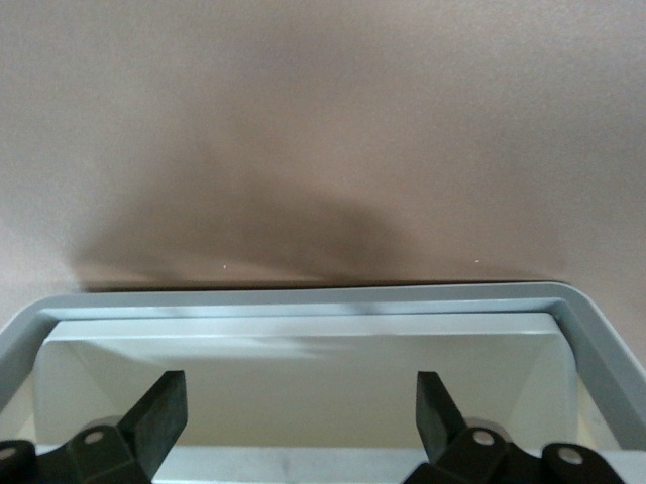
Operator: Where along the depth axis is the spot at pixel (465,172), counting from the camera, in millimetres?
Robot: 157 mm
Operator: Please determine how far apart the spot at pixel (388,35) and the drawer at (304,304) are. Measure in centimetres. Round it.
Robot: 12 cm
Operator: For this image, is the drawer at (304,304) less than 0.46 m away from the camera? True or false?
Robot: True
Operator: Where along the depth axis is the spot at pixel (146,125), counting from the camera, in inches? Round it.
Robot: 6 in
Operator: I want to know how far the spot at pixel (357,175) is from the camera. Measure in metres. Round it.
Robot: 0.16 m
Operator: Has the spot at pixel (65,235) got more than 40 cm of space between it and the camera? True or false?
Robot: False
